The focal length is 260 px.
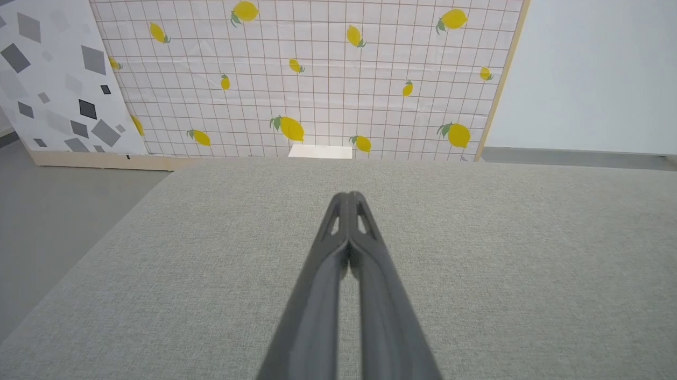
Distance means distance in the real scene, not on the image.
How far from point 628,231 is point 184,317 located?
0.477 m

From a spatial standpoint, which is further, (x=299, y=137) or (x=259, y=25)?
(x=299, y=137)

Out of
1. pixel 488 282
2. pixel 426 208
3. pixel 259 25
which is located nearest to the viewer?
pixel 488 282

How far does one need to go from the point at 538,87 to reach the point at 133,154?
1.602 m

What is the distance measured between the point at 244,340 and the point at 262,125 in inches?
32.26

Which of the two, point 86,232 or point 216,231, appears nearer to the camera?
point 216,231

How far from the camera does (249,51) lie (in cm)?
77.3

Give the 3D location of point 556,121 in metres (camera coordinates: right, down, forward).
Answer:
(0.896, -0.282, 1.042)

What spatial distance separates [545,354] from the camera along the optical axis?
19.0 centimetres

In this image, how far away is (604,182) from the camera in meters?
0.389

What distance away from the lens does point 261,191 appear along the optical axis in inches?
14.08

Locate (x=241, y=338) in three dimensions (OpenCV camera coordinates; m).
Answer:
(-0.075, 0.114, 0.202)

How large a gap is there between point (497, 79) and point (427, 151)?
12.14 inches

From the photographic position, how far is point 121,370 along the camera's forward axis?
18.3 centimetres

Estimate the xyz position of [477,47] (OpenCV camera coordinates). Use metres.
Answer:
(0.411, -0.424, 0.747)

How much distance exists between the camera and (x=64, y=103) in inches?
34.90

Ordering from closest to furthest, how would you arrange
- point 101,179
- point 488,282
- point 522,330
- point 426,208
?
1. point 522,330
2. point 488,282
3. point 426,208
4. point 101,179

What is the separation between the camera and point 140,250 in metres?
0.281

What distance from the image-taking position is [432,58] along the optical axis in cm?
77.0

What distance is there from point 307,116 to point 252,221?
652 mm

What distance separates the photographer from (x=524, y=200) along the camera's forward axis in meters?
0.340

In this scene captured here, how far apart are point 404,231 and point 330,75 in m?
0.668

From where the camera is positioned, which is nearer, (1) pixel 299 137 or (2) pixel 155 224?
(2) pixel 155 224
